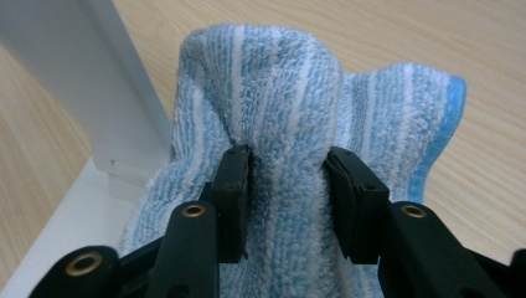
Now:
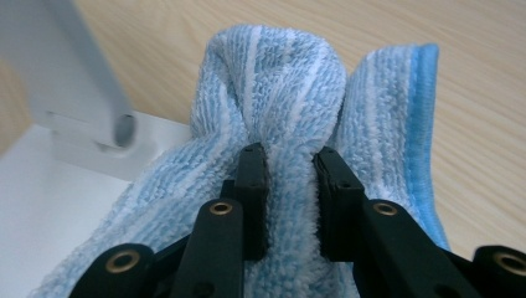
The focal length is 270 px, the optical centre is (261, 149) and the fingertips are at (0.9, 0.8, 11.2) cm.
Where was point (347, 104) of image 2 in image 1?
[361, 151]
